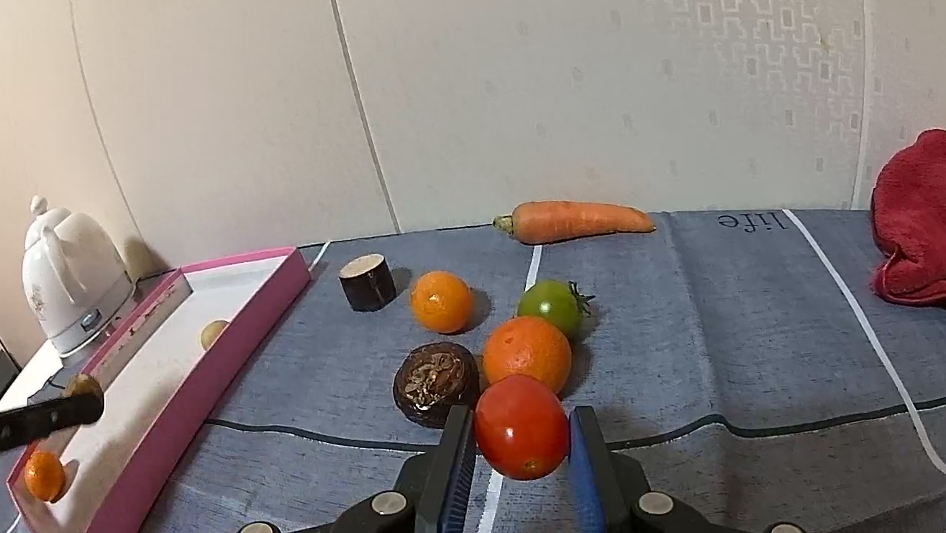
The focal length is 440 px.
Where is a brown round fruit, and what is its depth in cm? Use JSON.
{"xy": [435, 383], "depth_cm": 18.9}
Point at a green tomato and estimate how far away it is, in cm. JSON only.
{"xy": [550, 306], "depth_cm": 20.8}
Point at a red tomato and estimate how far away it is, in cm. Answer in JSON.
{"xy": [524, 428], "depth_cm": 11.0}
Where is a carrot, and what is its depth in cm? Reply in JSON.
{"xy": [574, 221], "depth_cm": 29.9}
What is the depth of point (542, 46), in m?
0.26
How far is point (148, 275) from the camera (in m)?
0.45
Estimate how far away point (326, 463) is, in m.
0.18
